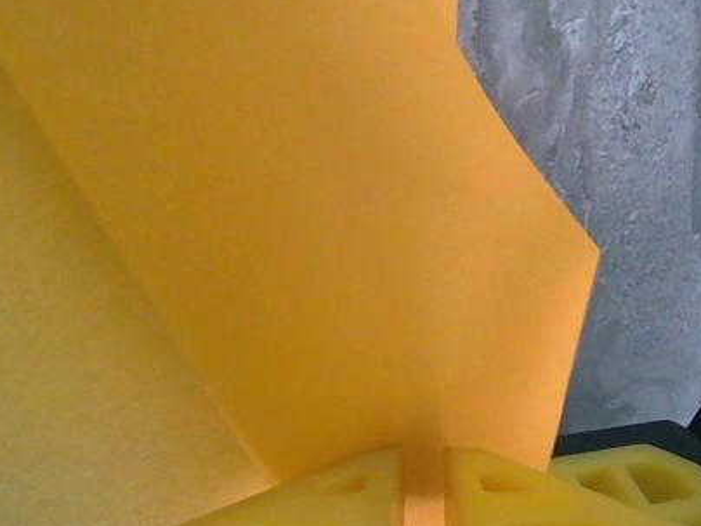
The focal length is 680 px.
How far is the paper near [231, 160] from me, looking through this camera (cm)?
approx. 7.4 cm

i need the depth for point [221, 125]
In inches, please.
approx. 2.9 in

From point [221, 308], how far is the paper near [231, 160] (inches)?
approx. 0.7 in

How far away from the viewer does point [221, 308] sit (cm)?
approx. 8.1 cm

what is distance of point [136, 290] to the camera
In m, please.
approx. 0.078 m

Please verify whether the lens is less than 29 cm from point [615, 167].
yes

